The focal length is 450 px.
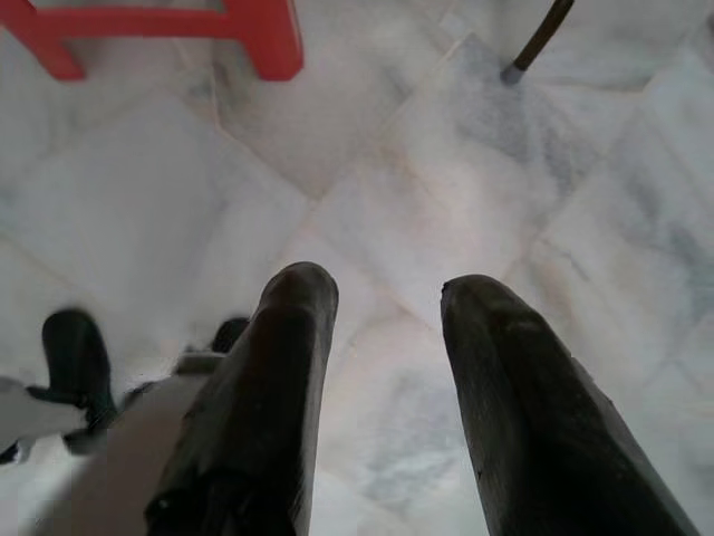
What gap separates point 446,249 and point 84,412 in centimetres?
53.2

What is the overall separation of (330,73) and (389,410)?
0.498 metres

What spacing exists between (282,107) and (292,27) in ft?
0.369

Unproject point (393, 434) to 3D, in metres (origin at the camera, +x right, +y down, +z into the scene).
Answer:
(0.057, 0.259, 0.669)

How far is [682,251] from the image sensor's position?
714 millimetres

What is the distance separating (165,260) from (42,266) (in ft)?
0.531

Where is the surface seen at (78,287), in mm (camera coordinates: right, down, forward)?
(-379, 38, 619)

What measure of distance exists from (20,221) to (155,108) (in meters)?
0.237

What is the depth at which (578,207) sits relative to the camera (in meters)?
0.692

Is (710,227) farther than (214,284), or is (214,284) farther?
(710,227)

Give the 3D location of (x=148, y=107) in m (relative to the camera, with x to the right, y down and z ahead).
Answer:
(-0.284, -0.210, 0.623)

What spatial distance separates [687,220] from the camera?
2.342 feet

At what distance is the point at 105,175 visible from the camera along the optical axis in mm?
620

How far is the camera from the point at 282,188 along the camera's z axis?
64.3 centimetres

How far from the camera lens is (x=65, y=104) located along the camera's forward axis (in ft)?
2.013

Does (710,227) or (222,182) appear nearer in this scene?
(222,182)

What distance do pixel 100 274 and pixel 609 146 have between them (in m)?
0.773

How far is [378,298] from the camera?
0.661 m

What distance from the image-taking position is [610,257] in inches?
27.56

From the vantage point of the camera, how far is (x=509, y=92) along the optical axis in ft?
2.218
